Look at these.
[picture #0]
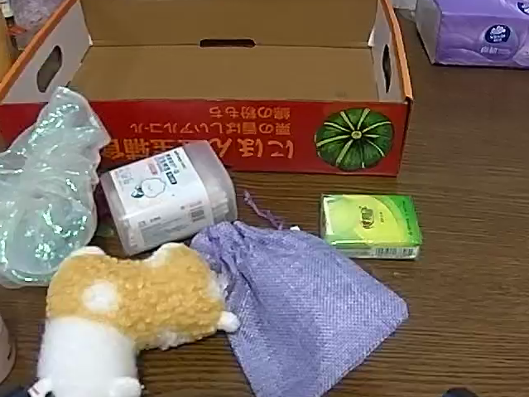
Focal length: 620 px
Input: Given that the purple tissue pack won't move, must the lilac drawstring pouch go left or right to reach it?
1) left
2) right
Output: 2
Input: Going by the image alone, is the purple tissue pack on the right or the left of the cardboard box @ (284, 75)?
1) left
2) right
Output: 2
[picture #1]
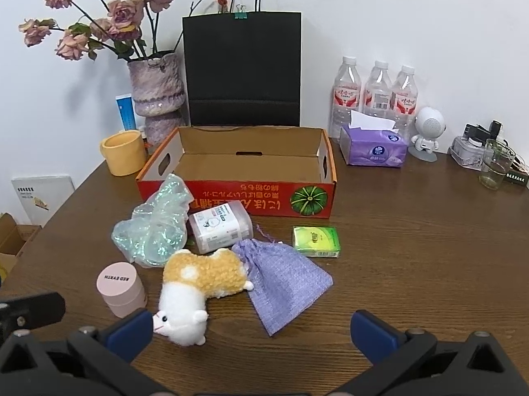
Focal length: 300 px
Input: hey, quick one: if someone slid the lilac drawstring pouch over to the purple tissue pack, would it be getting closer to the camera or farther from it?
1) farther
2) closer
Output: 1
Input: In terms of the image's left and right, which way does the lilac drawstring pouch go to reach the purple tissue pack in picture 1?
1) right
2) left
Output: 1
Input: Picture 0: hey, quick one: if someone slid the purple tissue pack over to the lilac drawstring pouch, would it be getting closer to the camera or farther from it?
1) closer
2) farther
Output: 1
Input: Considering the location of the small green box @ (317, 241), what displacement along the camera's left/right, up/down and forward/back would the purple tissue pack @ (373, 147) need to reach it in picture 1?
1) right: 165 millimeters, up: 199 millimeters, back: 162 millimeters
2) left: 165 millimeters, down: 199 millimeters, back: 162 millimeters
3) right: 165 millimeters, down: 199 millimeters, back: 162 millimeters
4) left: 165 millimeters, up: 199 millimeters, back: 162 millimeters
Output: 2
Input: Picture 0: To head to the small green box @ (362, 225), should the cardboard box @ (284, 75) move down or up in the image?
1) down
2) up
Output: 1
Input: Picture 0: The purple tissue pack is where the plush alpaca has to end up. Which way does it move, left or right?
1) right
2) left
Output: 1
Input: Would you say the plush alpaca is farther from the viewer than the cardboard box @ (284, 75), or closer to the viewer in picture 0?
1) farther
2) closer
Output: 2
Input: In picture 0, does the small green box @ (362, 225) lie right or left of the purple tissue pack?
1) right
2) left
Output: 2
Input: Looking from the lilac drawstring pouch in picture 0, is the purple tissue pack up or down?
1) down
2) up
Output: 2
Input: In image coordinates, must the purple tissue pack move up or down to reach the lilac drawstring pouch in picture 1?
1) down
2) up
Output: 1
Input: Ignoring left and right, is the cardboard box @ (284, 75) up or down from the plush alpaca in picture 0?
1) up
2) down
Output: 1
